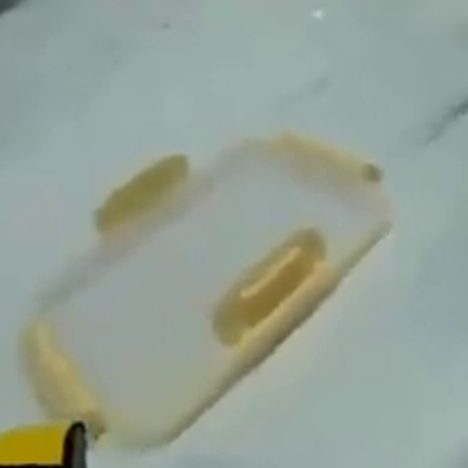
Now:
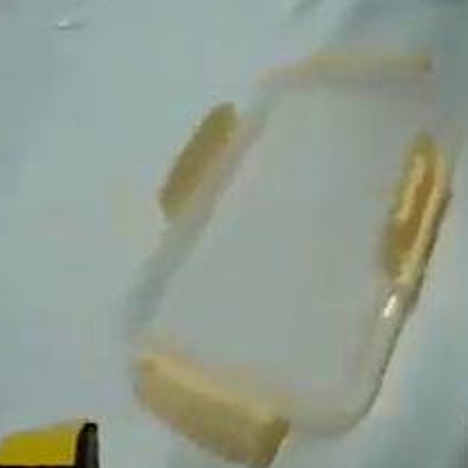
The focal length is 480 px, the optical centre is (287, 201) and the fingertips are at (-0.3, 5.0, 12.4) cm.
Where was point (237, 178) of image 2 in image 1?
[175, 224]
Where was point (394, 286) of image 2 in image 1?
[230, 350]
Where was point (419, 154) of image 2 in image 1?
[297, 246]
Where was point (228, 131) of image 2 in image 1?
[176, 180]
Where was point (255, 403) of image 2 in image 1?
[85, 395]
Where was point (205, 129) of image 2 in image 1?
[153, 172]
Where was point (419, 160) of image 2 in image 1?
[294, 252]
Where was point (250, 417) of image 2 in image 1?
[78, 402]
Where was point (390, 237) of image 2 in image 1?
[228, 309]
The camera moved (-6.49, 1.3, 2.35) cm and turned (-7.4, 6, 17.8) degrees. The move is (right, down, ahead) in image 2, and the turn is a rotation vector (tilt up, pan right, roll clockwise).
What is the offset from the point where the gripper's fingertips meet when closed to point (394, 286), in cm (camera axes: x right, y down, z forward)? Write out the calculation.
In image 1: (230, 350)
Lens distortion: small
Corrected for the turn = (230, 350) rotated by (7.4, -6, -17.8) degrees = (220, 304)
Disparity in x = 220 − 394 = -174 px
Pixels from centre = 220 − 287 = -67 px
Depth = (focal length × move right − pixels from centre × move ahead) / disparity = (480 × (-6.49) − (-67) × 2.35) / (-174) = (-3115.2 − (-157.45)) / (-174) = -2957.75 / (-174) = 17.0 cm
Right of the camera = (x − centre x) × depth / focal length = (394 − 287) × 17.0 / 480 = 3.8 cm
Down from the camera = (y − centre y) × depth / focal length = (286 − 201) × 17.0 / 480 = 3.0 cm
From the fingertips = (right, down, depth) − fingertips = (3.8, 3.0, 17.0) − (-0.3, 5.0, 12.4) = (4.1, -2.0, 4.6) cm
Would closing now pinch that exact spot? no
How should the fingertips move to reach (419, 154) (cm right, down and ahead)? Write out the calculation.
In image 1: (297, 246)
Lens distortion: small
Corrected for the turn = (297, 246) rotated by (7.4, -6, -17.8) degrees = (251, 187)
Disparity in x = 251 − 419 = -168 px
Pixels from centre = 251 − 287 = -36 px
Depth = (focal length × move right − pixels from centre × move ahead) / disparity = (480 × (-6.49) − (-36) × 2.35) / (-168) = (-3115.2 − (-84.6)) / (-168) = -3030.6 / (-168) = 18.0 cm
Right of the camera ≈ 5.2 cm
Down from the camera ≈ -1.9 cm
From the fingertips = (right, down, depth) − fingertips = (5.2, -1.9, 18.0) − (-0.3, 5.0, 12.4) = (5.5, -6.9, 5.6) cm
Would closing now pinch that exact spot? no
